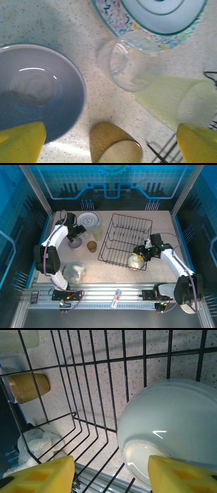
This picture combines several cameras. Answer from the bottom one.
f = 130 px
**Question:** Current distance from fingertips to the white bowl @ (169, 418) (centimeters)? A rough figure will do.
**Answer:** around 5cm

